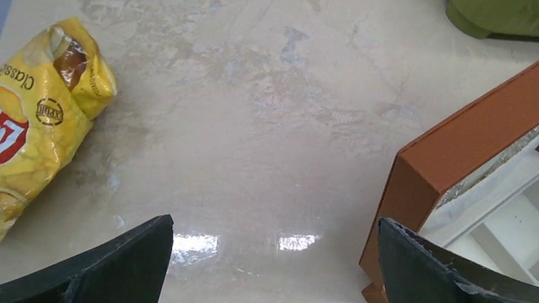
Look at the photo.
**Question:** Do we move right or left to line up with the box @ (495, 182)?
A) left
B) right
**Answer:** B

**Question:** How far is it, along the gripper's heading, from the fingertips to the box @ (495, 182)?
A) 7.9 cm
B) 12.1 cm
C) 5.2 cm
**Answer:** B

